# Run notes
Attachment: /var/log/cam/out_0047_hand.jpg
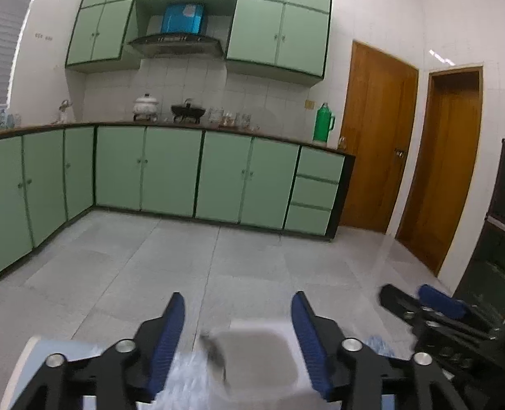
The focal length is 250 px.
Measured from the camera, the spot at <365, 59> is 2.12 m away.
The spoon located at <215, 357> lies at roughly 0.17 m from the camera.
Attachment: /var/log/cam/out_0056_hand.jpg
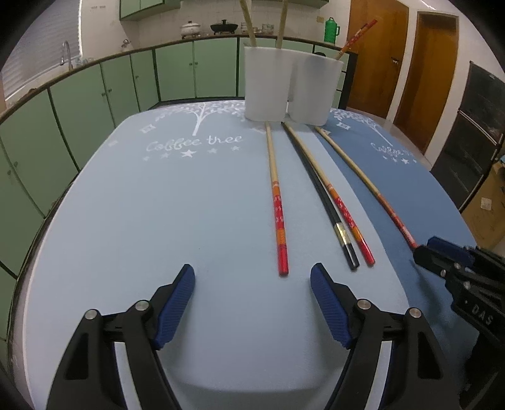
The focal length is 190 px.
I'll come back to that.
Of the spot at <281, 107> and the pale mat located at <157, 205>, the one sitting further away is the spot at <281, 107>.
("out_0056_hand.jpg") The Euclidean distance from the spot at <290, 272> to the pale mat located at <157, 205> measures 0.13 m.
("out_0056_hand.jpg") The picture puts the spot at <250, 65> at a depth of 0.21 m.
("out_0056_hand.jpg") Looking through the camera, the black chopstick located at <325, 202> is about 0.17 m away.
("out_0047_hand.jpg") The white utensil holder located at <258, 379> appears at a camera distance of 0.16 m.
